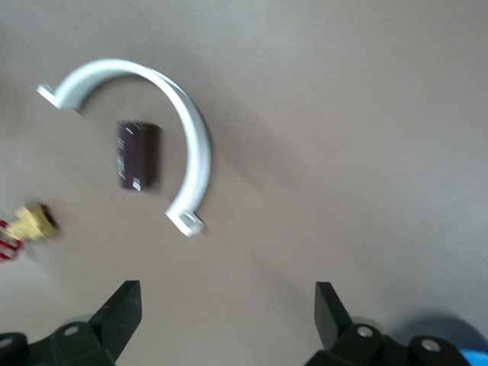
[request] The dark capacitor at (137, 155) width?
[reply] 3.6 centimeters.
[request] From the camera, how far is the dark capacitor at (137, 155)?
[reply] 26.5 centimeters.
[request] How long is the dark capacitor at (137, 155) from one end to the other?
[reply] 6.1 centimeters.
